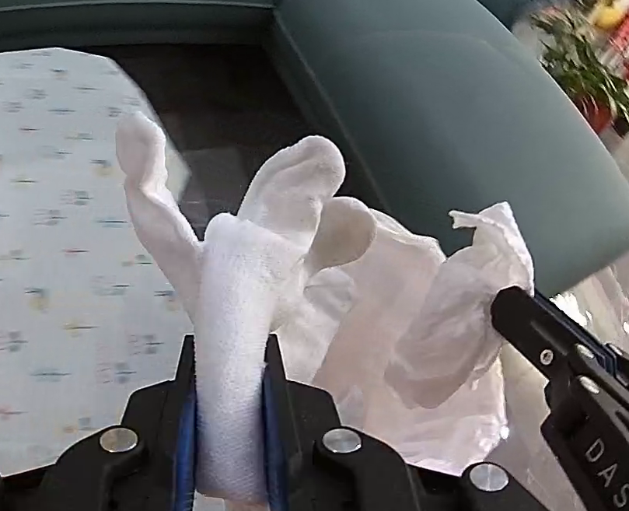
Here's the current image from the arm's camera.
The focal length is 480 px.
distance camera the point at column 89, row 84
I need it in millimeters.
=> Approx. 422 mm
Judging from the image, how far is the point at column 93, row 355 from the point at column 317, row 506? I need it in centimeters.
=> Approx. 27.8 cm
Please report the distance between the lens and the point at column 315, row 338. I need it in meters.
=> Approx. 0.148 m
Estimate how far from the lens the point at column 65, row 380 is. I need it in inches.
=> Approx. 11.1 in
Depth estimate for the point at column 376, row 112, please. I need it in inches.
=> Approx. 29.1 in
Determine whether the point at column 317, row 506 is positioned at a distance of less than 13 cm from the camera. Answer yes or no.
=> Yes
